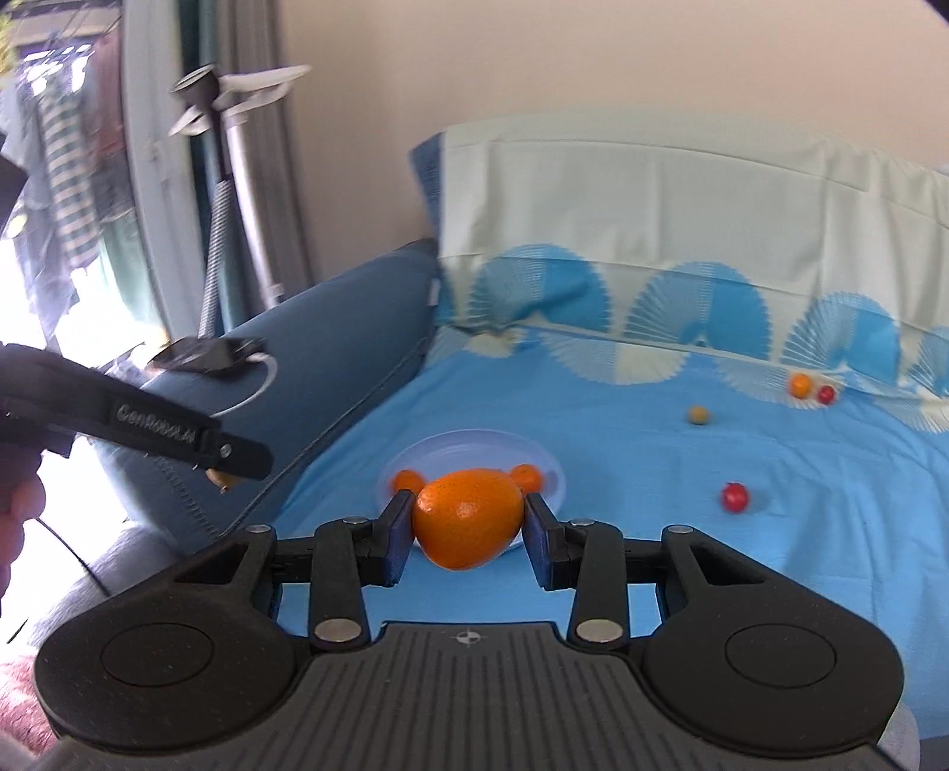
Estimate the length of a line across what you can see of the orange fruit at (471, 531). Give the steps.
Actual span ≈ 2.7 cm
Endpoints: (457, 471), (480, 564)
Span in the image = √((480 - 457)² + (564 - 471)²) = 96 px
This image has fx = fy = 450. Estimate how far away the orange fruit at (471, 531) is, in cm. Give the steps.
Distance from the camera = focal length × actual span / span in the image = 450 × 2.7 / 96 = 12.7 cm
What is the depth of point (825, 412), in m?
0.511
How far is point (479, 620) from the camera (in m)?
0.339
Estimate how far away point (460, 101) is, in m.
0.800
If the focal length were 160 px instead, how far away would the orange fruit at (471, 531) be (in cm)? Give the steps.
Distance from the camera = focal length × actual span / span in the image = 160 × 2.7 / 96 = 4.5 cm
